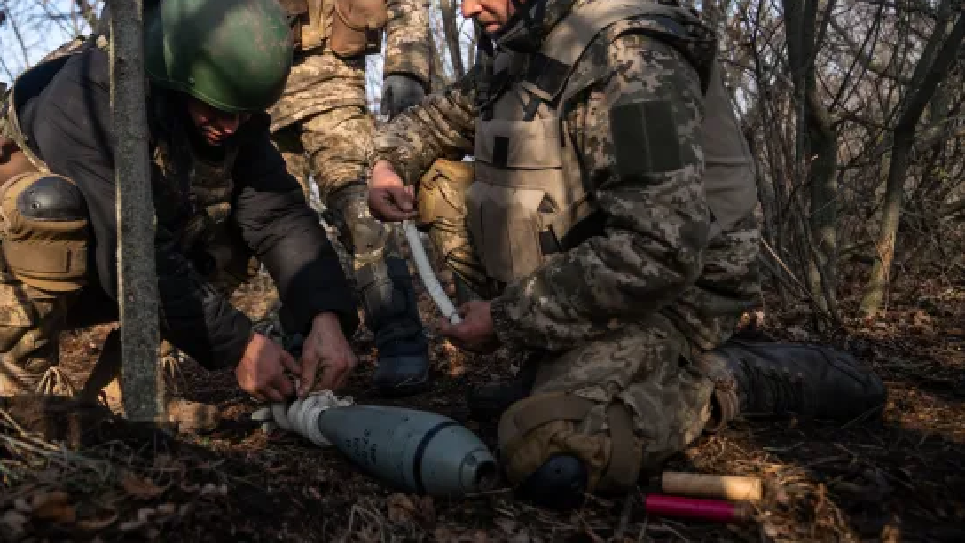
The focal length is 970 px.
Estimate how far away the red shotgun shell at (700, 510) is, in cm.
232.6
